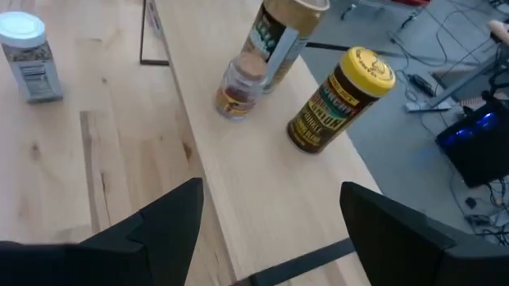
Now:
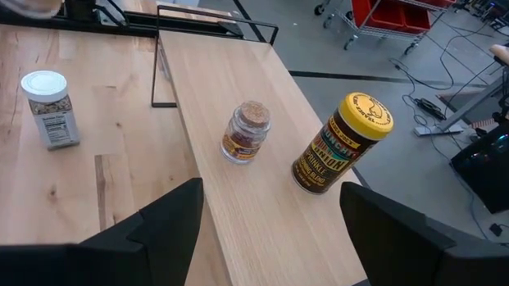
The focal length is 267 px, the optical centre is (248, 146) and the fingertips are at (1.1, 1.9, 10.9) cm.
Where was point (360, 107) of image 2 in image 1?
[363, 61]
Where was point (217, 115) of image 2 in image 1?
[211, 69]
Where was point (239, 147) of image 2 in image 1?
[234, 101]
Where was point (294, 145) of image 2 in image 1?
[290, 105]
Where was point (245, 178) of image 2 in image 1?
[239, 135]
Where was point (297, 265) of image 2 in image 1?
[289, 223]
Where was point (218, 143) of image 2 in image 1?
[212, 98]
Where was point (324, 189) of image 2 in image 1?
[318, 149]
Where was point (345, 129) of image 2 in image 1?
[345, 85]
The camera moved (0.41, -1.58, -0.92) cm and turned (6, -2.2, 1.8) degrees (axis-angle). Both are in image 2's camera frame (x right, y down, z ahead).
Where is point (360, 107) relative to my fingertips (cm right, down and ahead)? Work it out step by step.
In image 1: (363, 61)
Lens distortion: small
Corrected for the turn = (363, 61) rotated by (-6, 2.2, -1.8) degrees = (370, 86)
Disparity in y = 86 - 107 = -21 px
Pixels from centre = 86 - 146 = -60 px
Depth = (focal length · move down - pixels from centre · move ahead) / disparity = (267 · (-1.58) - (-60) · (-0.92)) / (-21) = (-421.86 - 55.2) / (-21) = -477.06 / (-21) = 22.7 cm
Right of the camera = (x - centre x) · depth / focal length = (360 - 248) · 22.7 / 267 = 9.5 cm
Down from the camera = (y - centre y) · depth / focal length = (107 - 146) · 22.7 / 267 = -3.3 cm
From the fingertips = (right, down, depth) - fingertips = (9.5, -3.3, 22.7) - (1.1, 1.9, 10.9) = (8.4, -5.2, 11.8) cm
Is that point where the fingertips would close? no
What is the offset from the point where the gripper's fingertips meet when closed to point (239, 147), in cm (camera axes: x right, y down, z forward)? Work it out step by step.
In image 1: (234, 101)
Lens distortion: small
Corrected for the turn = (234, 101) rotated by (-6, 2.2, -1.8) degrees = (243, 130)
Disparity in y = 130 - 147 = -17 px
Pixels from centre = 130 - 146 = -16 px
Depth = (focal length · move down - pixels from centre · move ahead) / disparity = (267 · (-1.58) - (-16) · (-0.92)) / (-17) = (-421.86 - 14.72) / (-17) = -436.58 / (-17) = 25.7 cm
Right of the camera = (x - centre x) · depth / focal length = (239 - 248) · 25.7 / 267 = -0.9 cm
Down from the camera = (y - centre y) · depth / focal length = (147 - 146) · 25.7 / 267 = 0.1 cm
From the fingertips = (right, down, depth) - fingertips = (-0.9, 0.1, 25.7) - (1.1, 1.9, 10.9) = (-2.0, -1.8, 14.8) cm
Is that point where the fingertips would close? no
